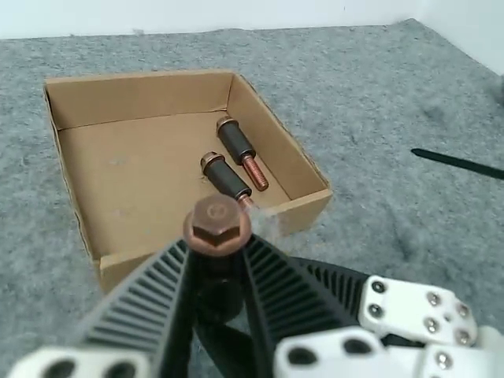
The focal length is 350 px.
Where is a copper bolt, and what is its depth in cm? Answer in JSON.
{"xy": [217, 228], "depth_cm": 10.3}
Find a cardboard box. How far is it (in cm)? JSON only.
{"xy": [134, 134], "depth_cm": 28.6}
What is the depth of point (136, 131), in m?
0.289
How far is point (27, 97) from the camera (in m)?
0.294
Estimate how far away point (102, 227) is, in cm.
22.4
